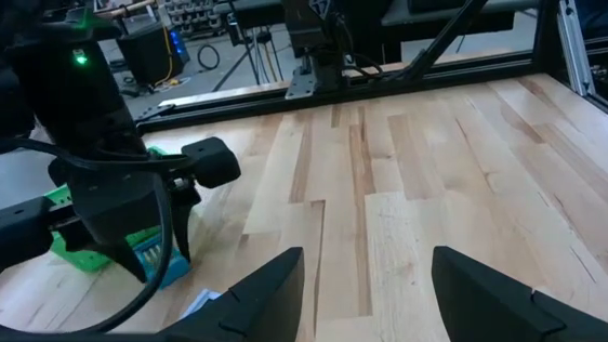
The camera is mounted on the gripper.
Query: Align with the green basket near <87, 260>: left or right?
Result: Pretty sure it's left.
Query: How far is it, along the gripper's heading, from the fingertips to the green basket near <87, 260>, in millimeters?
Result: 204 mm in the pointing direction.
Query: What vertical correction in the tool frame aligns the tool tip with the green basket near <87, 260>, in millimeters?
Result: It's 120 mm down.
